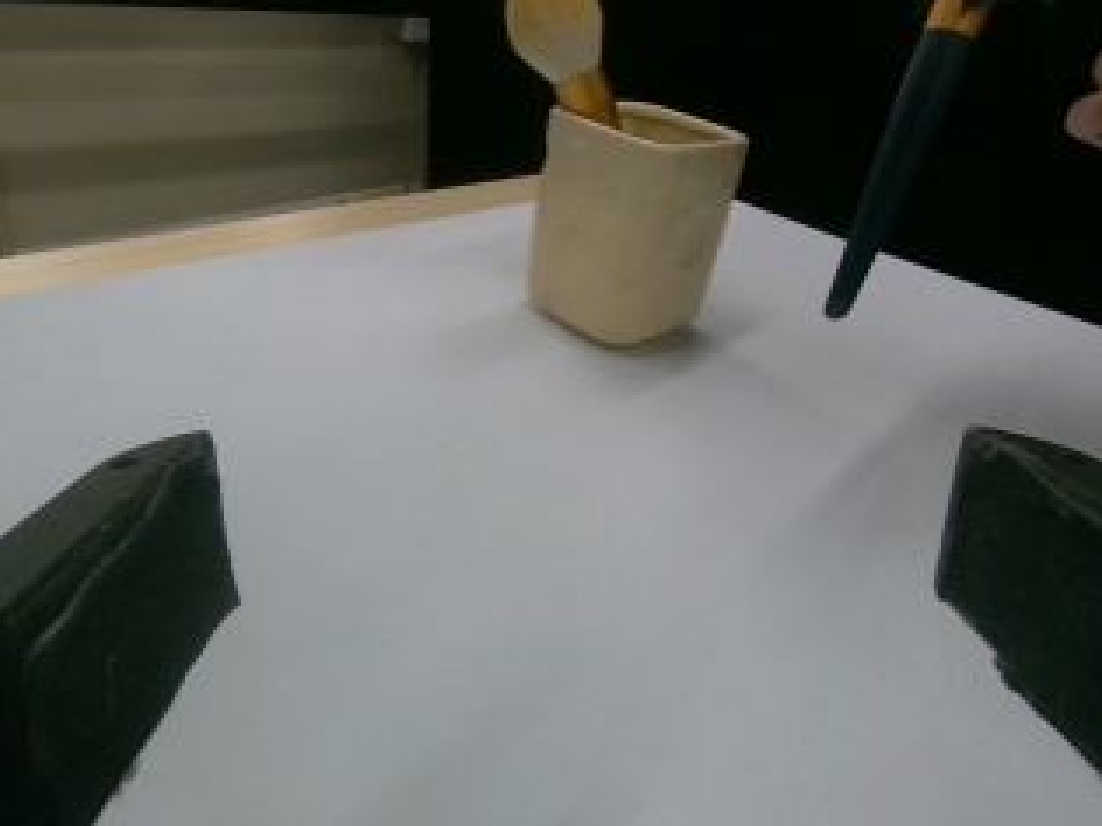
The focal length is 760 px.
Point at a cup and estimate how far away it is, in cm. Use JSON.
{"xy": [638, 183], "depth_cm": 35.1}
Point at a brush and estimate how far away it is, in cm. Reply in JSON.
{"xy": [554, 22], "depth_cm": 34.1}
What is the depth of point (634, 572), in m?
0.27
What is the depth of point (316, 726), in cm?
20.1
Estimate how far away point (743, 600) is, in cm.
26.1
